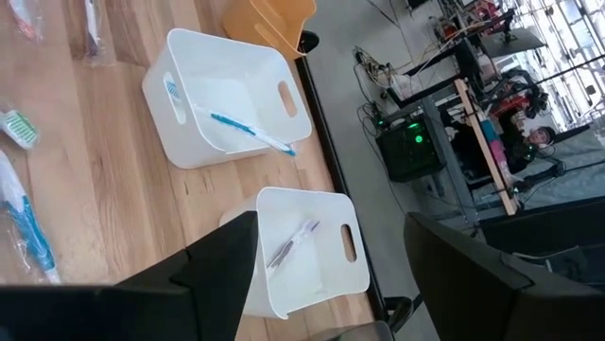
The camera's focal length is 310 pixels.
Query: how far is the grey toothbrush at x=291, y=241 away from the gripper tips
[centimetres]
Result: 35.3 centimetres
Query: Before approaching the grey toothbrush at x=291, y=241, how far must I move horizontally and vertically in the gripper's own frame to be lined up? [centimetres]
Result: 2.7 centimetres left and 19.7 centimetres down
